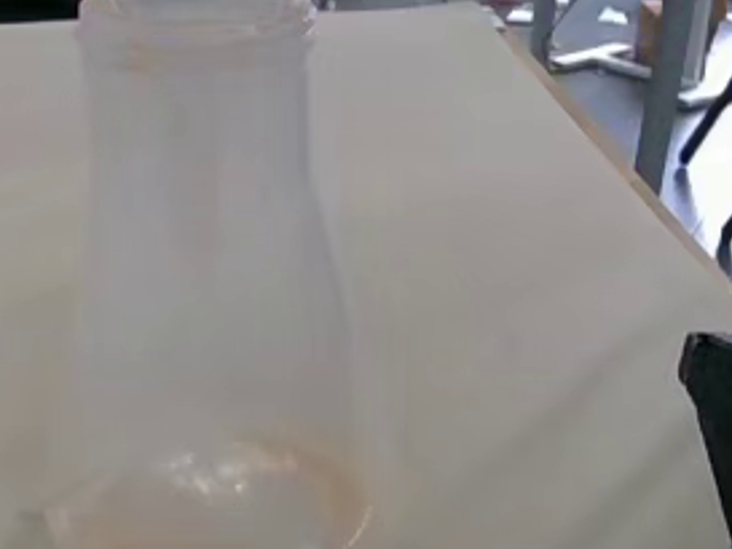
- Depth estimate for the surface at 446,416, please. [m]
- The depth at the surface at 446,416 is 0.29 m.
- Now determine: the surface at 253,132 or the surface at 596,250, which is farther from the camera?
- Checking the surface at 253,132 against the surface at 596,250, the farther from the camera turns out to be the surface at 596,250.
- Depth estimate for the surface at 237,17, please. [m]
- The surface at 237,17 is at a depth of 0.18 m.
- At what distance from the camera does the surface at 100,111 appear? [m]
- The surface at 100,111 appears at a camera distance of 0.20 m.
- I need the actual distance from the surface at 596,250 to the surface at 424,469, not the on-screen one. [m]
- The surface at 596,250 and the surface at 424,469 sit about 0.16 m from each other.
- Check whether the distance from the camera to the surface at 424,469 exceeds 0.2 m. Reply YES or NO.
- YES
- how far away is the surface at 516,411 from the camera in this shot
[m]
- Measured from the camera, the surface at 516,411 is 0.30 m away.
